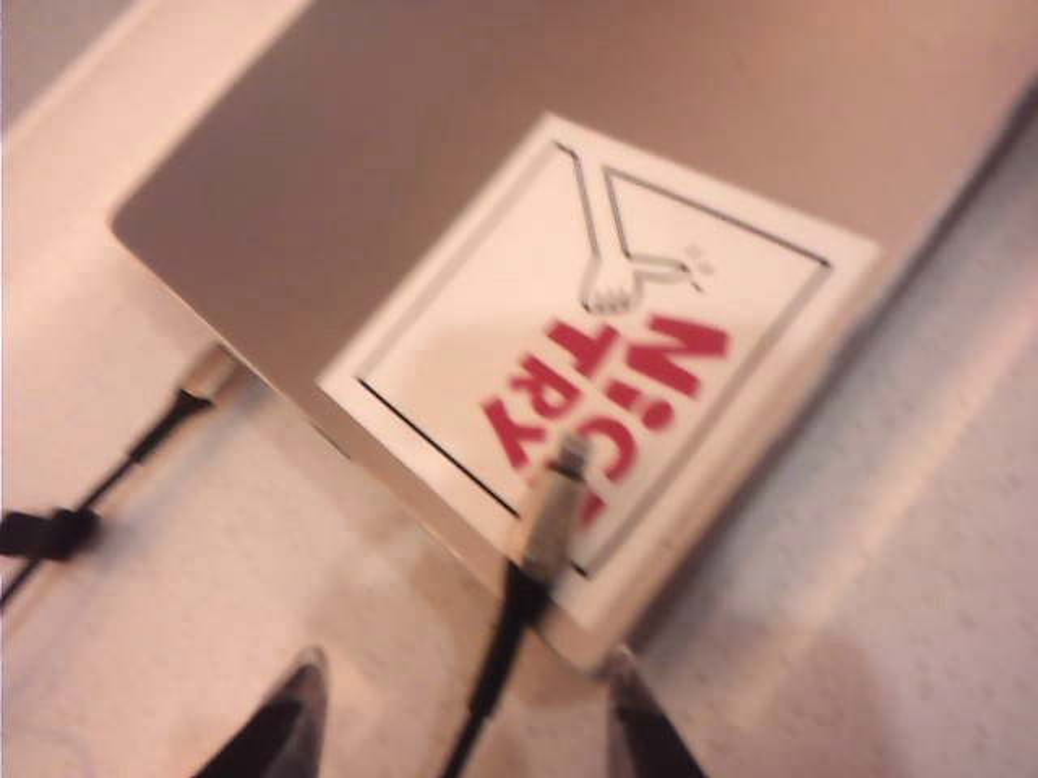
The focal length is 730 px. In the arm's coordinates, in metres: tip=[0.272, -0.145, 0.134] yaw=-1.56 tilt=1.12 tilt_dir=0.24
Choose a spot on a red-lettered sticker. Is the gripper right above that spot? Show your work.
Red-lettered sticker: at (609, 365)
Spot straight below the gripper: (610, 745)
Gap right in the picture ≈ 0.012 m
Gap up in the picture ≈ 0.067 m
Picture right, in the arm's axes = (cos(yaw), sin(yaw)) = (cos(-1.56), sin(-1.56)) = (0.011, -1.000)
Picture up, in the arm's axes = (-sin(yaw), cos(yaw)) = (1.000, 0.011)
Move = gap right × picture right + gap up × picture up = 0.012 × (0.011, -1.000) + 0.067 × (1.000, 0.011) = (0.067, -0.011) m
New position = tip + move = (0.272, -0.145) + (0.067, -0.011) = (0.339, -0.156) m
Distance to move = √(0.067² + (-0.011)²) = 0.068 m
Lined up (within 0.02 m)? 0.068 ≥ 0.02, so no
